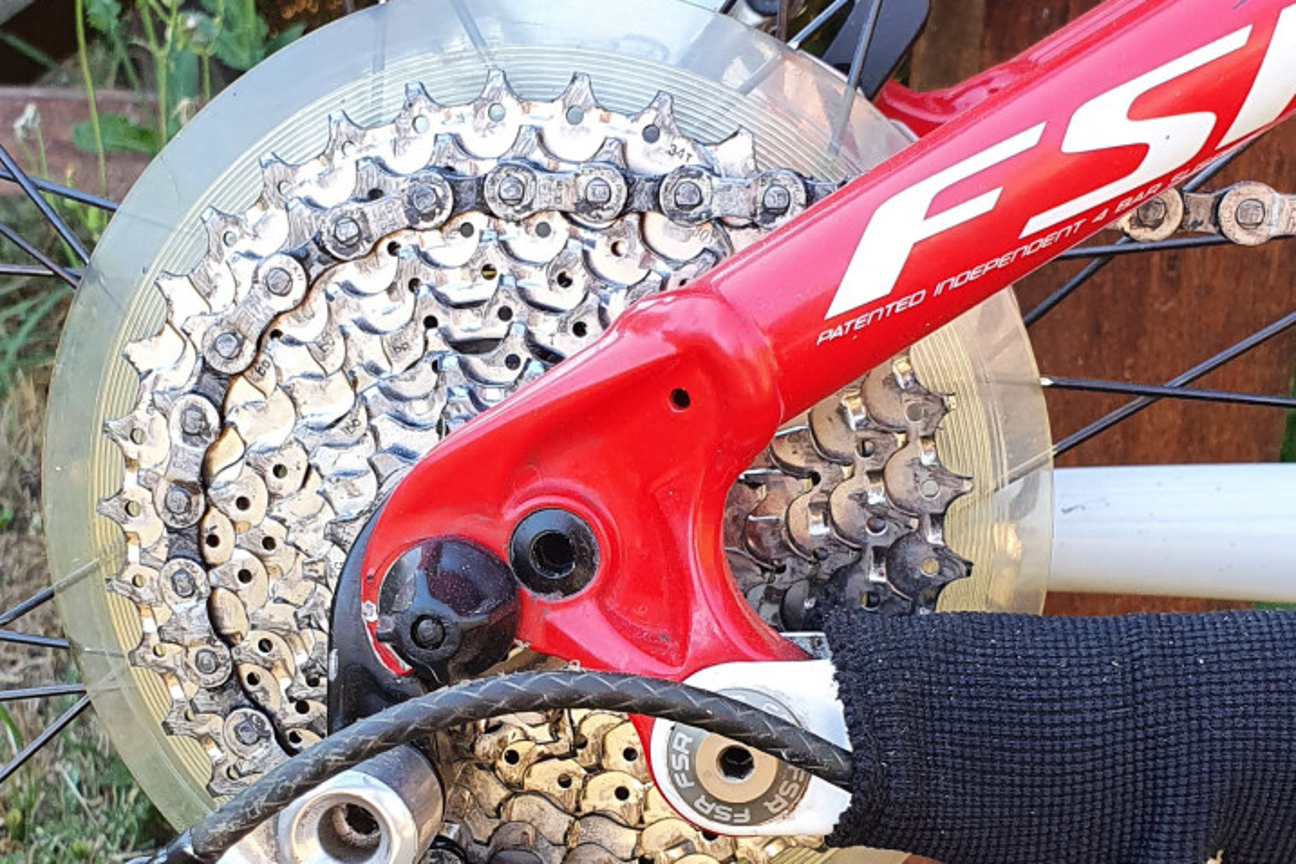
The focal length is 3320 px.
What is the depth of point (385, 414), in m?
0.536
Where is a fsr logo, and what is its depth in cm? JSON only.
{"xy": [1173, 127], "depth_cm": 50.7}
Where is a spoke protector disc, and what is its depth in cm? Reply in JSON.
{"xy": [422, 326], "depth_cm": 53.6}
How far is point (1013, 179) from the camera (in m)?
0.505
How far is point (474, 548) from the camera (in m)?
0.516
